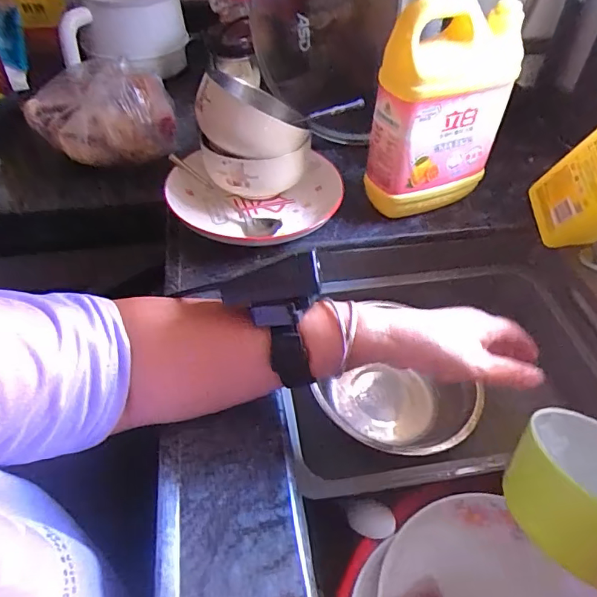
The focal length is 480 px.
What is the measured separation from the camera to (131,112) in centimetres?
55.1

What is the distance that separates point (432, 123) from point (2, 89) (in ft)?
1.888

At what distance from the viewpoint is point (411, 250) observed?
1.812 ft

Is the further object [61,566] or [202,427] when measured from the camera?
[202,427]

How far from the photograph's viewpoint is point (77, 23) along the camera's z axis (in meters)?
0.690

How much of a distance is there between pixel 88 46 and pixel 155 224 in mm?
347

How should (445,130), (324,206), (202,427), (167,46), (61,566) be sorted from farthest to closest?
1. (167,46)
2. (324,206)
3. (445,130)
4. (202,427)
5. (61,566)

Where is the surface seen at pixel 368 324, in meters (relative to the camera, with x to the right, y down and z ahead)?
(0.048, 0.018, 0.328)

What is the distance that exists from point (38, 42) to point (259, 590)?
907 millimetres

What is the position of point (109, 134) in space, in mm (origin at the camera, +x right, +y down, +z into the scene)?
(-222, -192, 557)

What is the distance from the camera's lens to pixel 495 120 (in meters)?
0.497

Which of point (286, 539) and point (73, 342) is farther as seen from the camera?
point (286, 539)

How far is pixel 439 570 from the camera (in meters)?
0.398

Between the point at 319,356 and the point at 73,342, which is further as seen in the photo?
the point at 319,356

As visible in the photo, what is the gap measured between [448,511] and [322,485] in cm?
11.4

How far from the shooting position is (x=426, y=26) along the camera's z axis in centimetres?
42.1

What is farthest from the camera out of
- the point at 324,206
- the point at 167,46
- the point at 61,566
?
the point at 167,46

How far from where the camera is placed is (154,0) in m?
0.695

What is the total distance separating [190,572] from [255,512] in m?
0.054

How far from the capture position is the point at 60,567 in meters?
0.271

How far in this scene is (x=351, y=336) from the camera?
32.5 cm

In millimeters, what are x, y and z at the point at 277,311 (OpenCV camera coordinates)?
(-14, 9, 317)

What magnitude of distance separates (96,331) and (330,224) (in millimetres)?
296
